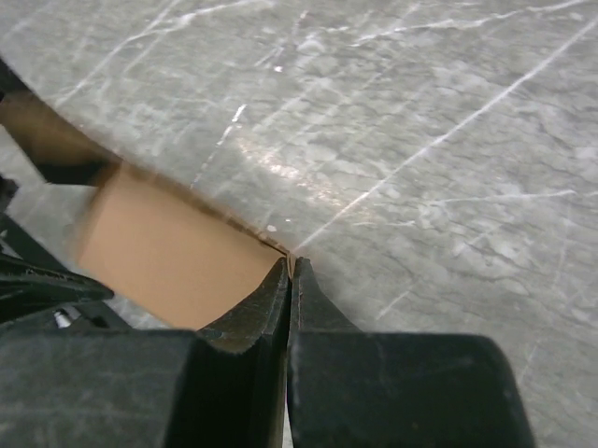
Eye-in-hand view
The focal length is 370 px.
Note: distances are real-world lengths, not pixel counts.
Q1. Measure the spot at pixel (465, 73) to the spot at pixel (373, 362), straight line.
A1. About 302 millimetres apart.

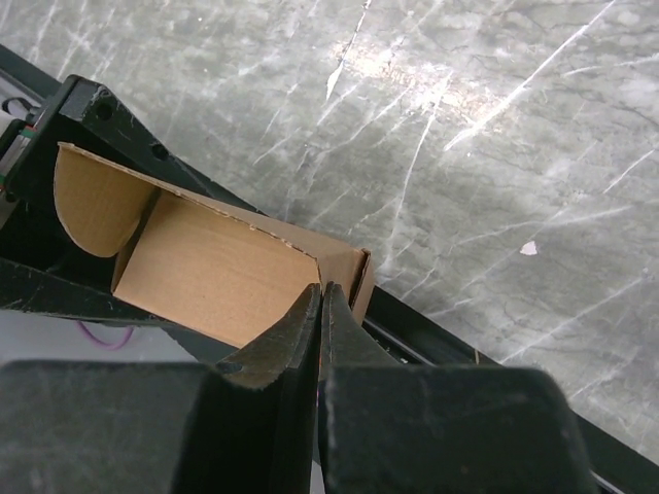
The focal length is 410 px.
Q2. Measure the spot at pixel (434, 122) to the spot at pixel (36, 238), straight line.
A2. About 233 millimetres apart.

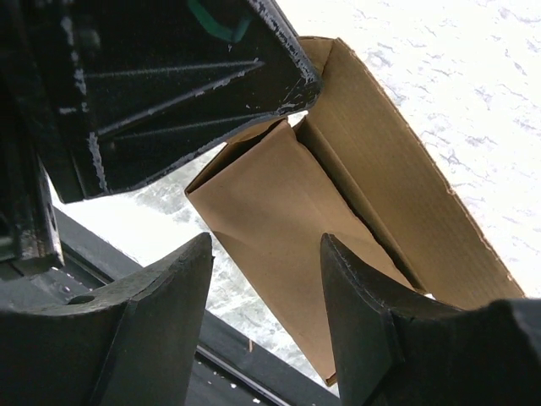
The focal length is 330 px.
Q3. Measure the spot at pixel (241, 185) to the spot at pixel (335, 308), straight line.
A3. About 66 millimetres apart.

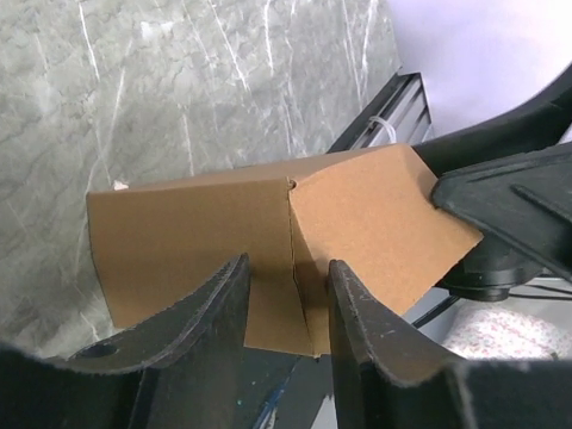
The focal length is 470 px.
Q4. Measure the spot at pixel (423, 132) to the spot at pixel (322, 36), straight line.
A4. About 275 millimetres apart.

